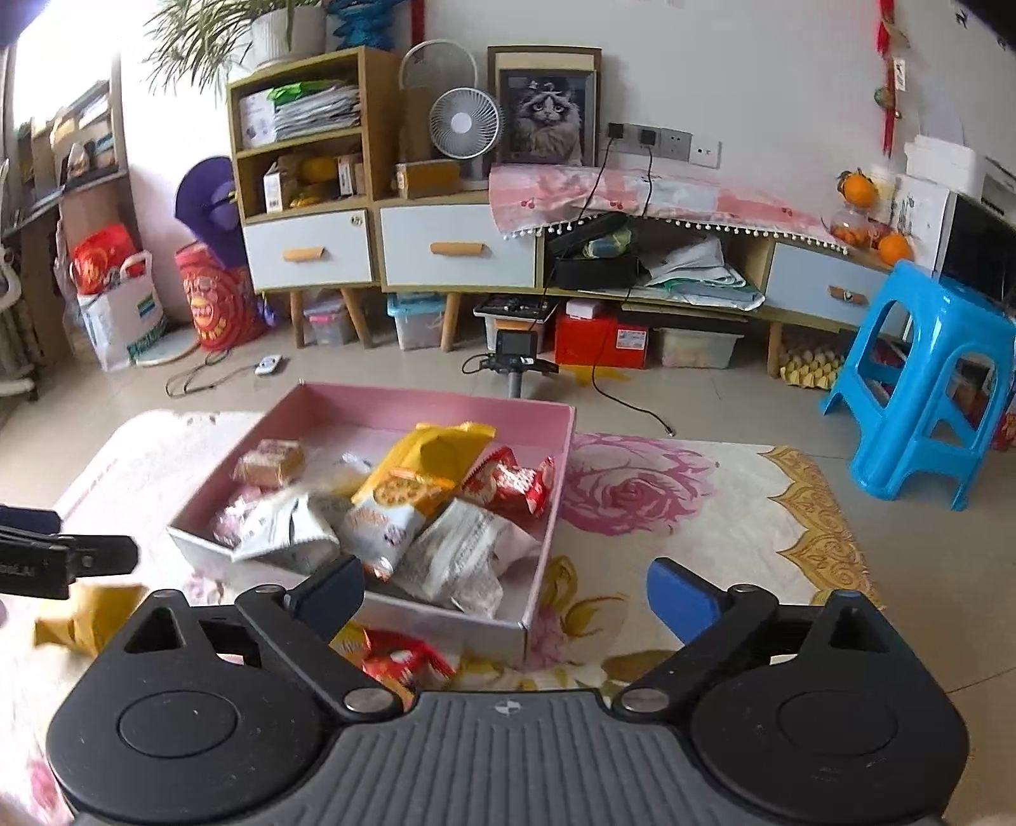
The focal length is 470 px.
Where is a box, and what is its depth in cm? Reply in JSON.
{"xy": [587, 342], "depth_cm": 111.3}
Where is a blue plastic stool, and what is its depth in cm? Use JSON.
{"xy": [880, 460], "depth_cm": 76.0}
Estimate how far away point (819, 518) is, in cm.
32.6
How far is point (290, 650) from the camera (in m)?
0.066
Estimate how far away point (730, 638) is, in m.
0.069
